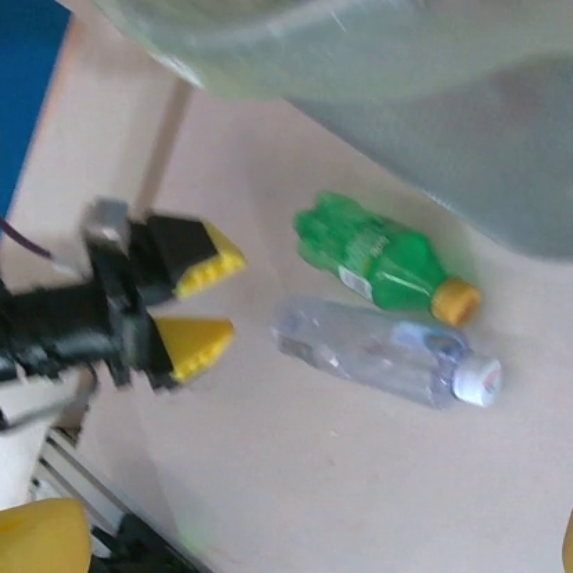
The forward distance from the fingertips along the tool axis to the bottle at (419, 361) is 24.8 cm.
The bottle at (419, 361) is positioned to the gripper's right.
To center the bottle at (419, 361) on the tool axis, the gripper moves 6.3 cm to the right and 10.8 cm down.
